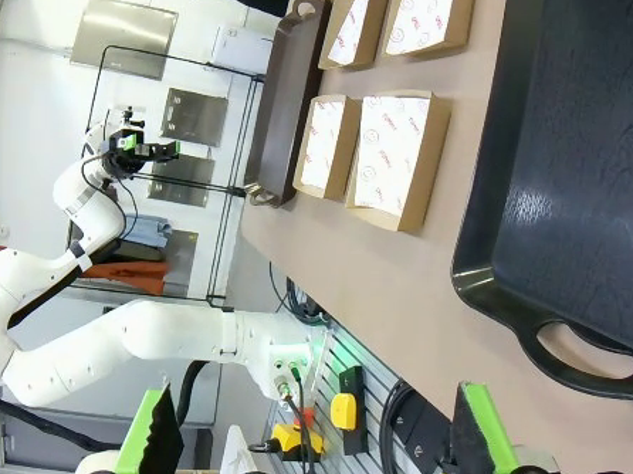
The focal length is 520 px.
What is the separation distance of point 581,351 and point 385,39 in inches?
18.55

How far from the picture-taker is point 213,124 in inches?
163.05

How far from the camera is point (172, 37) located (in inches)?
153.76

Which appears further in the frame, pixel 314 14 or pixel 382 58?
pixel 314 14

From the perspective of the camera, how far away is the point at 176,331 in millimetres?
936

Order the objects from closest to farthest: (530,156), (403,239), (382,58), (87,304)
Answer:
(530,156) < (403,239) < (382,58) < (87,304)

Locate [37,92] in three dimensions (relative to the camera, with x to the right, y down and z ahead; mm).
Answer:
(-2243, -1181, 3637)

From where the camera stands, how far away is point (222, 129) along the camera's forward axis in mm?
4174

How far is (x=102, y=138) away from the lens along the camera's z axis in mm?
989

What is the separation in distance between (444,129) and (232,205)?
12.782 ft

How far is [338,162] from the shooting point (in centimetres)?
68.4

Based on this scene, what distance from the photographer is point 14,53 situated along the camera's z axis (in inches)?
138.49

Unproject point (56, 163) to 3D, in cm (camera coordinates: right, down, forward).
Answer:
(-210.2, -60.5, 378.2)

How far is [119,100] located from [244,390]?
8.155 ft

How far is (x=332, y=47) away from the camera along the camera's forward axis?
0.757m

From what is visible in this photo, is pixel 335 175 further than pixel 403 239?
Yes

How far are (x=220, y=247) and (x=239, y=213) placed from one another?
32.9 centimetres

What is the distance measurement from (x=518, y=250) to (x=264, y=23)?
4.165 meters

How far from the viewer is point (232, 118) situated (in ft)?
13.713

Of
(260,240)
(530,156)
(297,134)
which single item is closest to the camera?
(530,156)

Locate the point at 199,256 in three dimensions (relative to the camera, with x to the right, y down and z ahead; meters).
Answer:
(-0.989, 0.159, 4.278)

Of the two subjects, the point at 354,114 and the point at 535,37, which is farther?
the point at 354,114

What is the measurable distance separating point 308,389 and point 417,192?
608 millimetres
